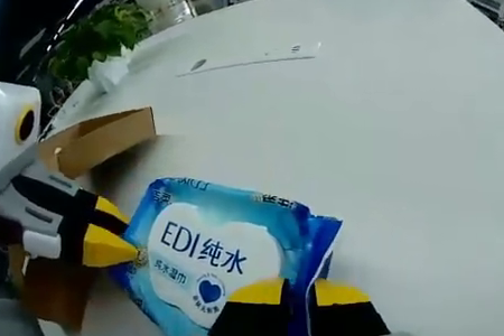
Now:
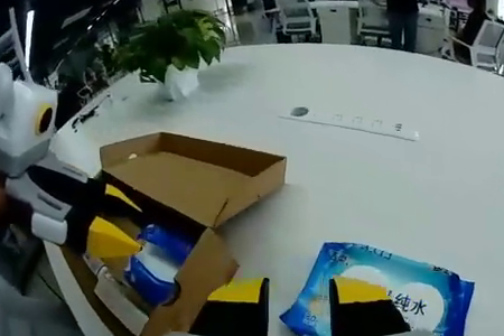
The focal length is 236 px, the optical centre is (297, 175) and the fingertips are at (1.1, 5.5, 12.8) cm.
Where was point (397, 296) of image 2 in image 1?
[205, 242]
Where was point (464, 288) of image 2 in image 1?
[316, 227]
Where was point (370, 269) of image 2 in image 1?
[185, 206]
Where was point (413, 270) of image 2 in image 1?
[237, 203]
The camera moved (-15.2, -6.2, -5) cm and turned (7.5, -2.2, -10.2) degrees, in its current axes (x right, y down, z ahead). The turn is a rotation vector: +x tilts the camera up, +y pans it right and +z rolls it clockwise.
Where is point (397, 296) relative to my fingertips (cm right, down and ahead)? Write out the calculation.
Match in image 1: (205, 242)
Lens distortion: too large to triangulate
Depth by eye ≈ 18.6 cm
Right of the camera ≈ 9.3 cm
Down from the camera ≈ 11.3 cm
Offset = (right, down, depth) - fingertips = (9.3, 11.3, 18.6) - (1.1, 5.5, 12.8) = (8.2, 5.8, 5.8) cm
Between the fingers? no
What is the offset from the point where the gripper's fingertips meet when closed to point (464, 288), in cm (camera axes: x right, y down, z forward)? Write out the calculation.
Match in image 1: (316, 227)
Lens distortion: too large to triangulate
Depth by eye ≈ 16.8 cm
Right of the camera ≈ 16.3 cm
Down from the camera ≈ 11.1 cm
Offset = (right, down, depth) - fingertips = (16.3, 11.1, 16.8) - (1.1, 5.5, 12.8) = (15.2, 5.6, 4.0) cm
Between the fingers? no
